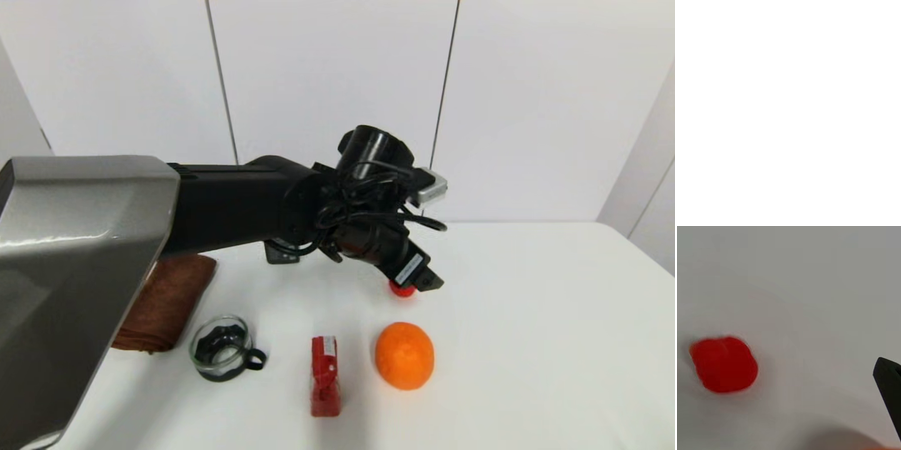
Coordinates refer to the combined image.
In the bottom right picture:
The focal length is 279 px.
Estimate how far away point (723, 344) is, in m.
0.217
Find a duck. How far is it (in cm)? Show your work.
Location: (724, 364)
Endpoints: (696, 373), (752, 354)
Size in the image = sqrt((752 - 696)^2 + (373 - 354)^2) = 59 px
Physical size ≈ 4.7 cm
Depth = focal length * physical size / size in the image = 279 * 4.7 / 59 = 22.2 cm
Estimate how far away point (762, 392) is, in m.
0.231
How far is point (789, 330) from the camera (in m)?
0.237
